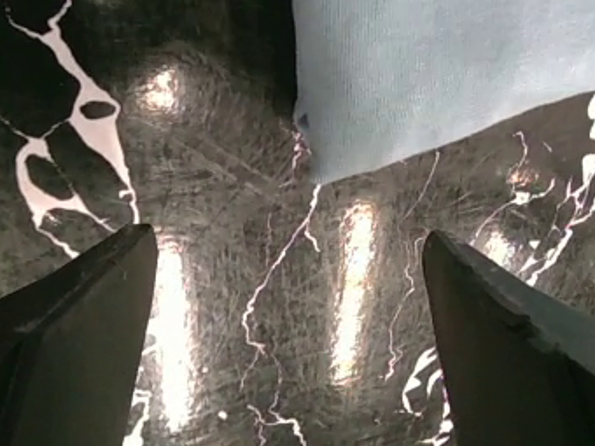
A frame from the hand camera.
<question>Less than 37cm from the camera: is that where the point at column 371, row 443 is? Answer yes or no.</question>
<answer>Yes</answer>
<question>Next: the point at column 588, row 347 or the point at column 448, row 338, which is closer to the camera?</question>
<answer>The point at column 588, row 347</answer>
<question>What distance is there between the point at column 181, row 411 and the point at column 588, row 347? Round it.</question>
<answer>Approx. 16cm</answer>
<question>Does the point at column 181, row 411 fall at a range of less than 30cm from the camera? Answer yes or no.</question>
<answer>Yes</answer>
<question>What's the length of the vector from the point at column 338, row 438 to the point at column 79, row 156? Round it.</question>
<answer>Approx. 16cm</answer>
<question>Guess how far the point at column 265, row 424 is from the lens. Round it.</question>
<answer>Approx. 24cm</answer>
<question>Depth comparison between the point at column 338, row 438 and the point at column 79, row 156: which is farther?</question>
<answer>The point at column 338, row 438</answer>
